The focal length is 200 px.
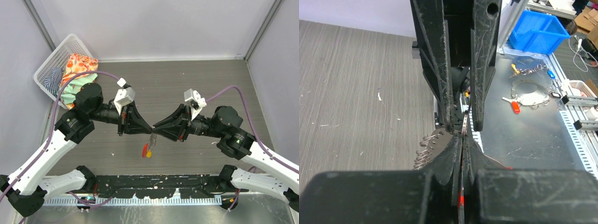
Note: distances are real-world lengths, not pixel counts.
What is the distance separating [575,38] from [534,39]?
275.2 cm

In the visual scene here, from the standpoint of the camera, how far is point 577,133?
66.9 centimetres

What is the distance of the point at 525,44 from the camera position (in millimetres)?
841

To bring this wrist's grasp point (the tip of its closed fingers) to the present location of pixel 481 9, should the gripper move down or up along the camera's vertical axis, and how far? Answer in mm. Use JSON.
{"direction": "up", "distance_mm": 87}

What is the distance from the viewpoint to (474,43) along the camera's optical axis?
0.446 feet

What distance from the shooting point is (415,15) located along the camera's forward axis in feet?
0.45

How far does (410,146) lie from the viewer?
51.5 centimetres

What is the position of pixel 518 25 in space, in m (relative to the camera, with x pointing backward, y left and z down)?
(-0.882, -0.316, -0.391)

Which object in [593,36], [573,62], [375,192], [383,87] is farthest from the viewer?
[593,36]

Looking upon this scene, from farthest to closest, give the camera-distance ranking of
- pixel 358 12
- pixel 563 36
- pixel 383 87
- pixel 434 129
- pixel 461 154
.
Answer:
1. pixel 563 36
2. pixel 358 12
3. pixel 383 87
4. pixel 434 129
5. pixel 461 154

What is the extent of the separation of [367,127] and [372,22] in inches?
15.90

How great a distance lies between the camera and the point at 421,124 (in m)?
0.56

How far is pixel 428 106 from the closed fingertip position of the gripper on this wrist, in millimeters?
453

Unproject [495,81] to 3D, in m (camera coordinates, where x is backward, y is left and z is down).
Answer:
(-0.717, -0.171, -0.108)

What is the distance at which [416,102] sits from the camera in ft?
1.95

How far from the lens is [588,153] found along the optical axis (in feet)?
2.06

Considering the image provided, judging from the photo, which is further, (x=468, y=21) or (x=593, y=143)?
(x=593, y=143)

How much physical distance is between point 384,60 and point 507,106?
425 mm

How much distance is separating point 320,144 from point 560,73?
894 millimetres

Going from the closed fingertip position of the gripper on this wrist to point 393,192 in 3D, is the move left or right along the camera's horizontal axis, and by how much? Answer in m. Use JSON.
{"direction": "left", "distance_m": 0.019}

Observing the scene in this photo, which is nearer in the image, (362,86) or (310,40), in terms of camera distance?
(362,86)

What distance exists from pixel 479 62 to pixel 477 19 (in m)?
0.03

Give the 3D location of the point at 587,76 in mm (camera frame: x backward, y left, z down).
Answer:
(-2401, -1761, -452)

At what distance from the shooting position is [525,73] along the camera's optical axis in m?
0.78

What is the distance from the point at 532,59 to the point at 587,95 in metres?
1.08

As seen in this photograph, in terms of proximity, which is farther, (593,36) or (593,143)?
(593,36)

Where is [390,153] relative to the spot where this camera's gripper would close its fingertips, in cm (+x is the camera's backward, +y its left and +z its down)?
(-34.5, 14.8, 8.1)
